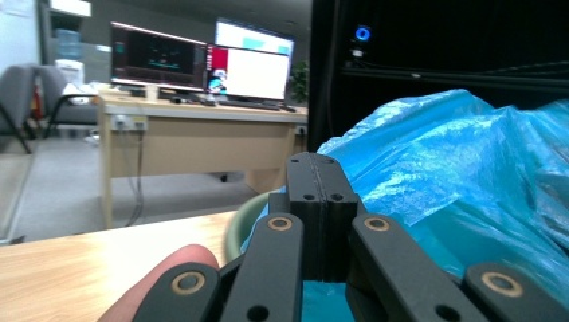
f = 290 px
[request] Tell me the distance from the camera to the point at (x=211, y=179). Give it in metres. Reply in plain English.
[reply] 2.76 m from the camera.
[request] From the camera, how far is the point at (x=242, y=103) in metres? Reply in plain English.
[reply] 2.15 m, roughly.
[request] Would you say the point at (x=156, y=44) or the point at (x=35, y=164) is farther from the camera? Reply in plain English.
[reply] The point at (x=35, y=164) is more distant.
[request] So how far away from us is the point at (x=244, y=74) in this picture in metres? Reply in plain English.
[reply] The depth is 2.26 m.
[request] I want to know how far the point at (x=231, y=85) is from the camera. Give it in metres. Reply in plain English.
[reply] I'd say 2.25 m.
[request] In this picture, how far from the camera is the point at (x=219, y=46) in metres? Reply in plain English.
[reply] The camera is 2.15 m from the point at (x=219, y=46).
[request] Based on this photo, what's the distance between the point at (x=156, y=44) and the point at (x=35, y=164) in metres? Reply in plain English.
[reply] Somewhere around 1.59 m.
